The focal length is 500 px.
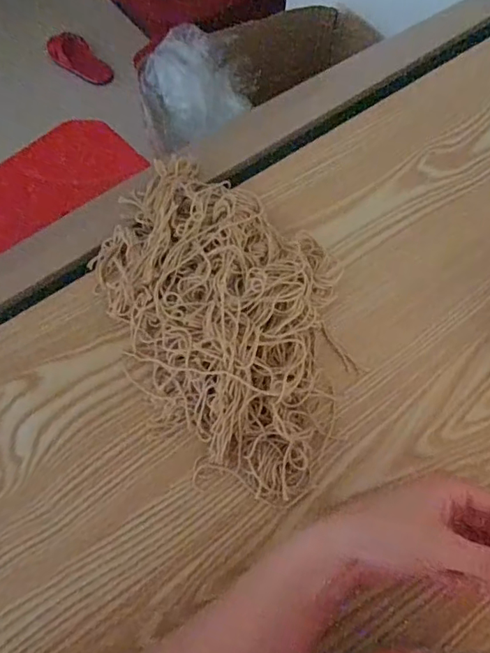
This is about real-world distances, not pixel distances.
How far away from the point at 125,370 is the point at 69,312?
7.5 centimetres

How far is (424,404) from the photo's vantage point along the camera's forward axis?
1.311 ft

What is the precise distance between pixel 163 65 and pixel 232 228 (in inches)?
19.10

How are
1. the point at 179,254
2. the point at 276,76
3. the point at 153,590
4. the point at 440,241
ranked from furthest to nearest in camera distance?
the point at 276,76 > the point at 440,241 > the point at 179,254 > the point at 153,590

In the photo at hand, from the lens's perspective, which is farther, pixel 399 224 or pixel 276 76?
pixel 276 76

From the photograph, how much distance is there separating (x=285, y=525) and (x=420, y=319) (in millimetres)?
207

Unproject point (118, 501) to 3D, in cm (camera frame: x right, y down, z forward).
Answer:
(-9.6, 13.2, 37.5)

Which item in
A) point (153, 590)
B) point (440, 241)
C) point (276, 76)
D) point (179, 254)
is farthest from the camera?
point (276, 76)

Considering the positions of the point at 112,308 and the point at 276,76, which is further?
the point at 276,76

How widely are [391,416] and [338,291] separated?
11.4 centimetres

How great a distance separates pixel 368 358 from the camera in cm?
41.3

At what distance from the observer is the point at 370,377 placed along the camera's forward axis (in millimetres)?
407

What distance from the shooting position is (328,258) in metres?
0.417

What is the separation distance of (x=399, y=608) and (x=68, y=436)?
275 mm

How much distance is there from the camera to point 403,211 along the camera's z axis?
46.9cm

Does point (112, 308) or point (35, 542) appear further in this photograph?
point (112, 308)

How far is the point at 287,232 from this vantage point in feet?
1.426

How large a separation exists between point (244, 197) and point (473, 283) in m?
0.219

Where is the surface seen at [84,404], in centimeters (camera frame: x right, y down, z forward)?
(-13.0, 6.3, 40.1)

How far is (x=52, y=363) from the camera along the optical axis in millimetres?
411

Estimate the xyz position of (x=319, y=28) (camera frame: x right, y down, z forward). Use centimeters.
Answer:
(13.2, -52.9, 88.0)

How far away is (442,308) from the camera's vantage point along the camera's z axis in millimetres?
437

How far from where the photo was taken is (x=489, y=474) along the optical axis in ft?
1.252
